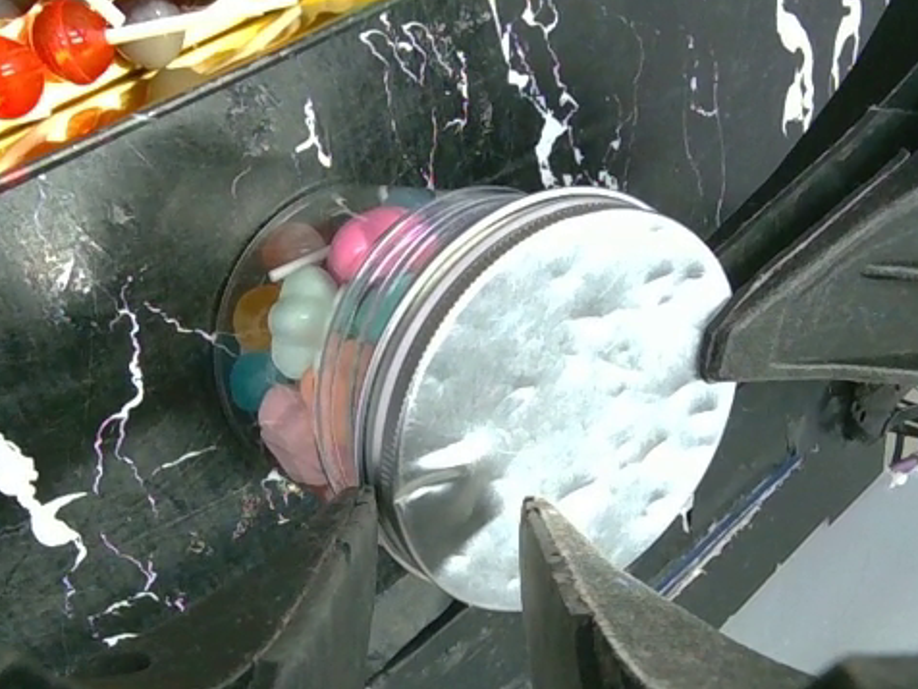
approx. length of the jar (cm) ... 11.6
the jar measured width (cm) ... 7.8
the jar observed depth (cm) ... 13.8
